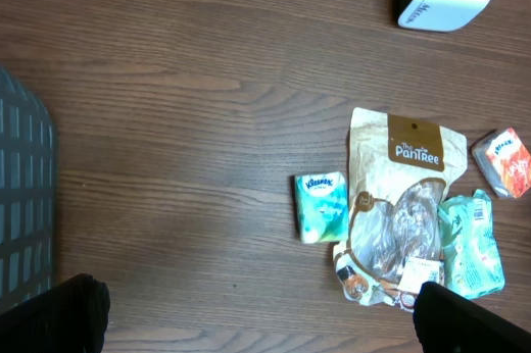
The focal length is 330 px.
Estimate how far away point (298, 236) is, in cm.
38.7
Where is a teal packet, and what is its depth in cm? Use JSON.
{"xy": [475, 279], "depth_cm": 38.6}
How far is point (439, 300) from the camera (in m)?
0.084
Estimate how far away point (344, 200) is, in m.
0.358
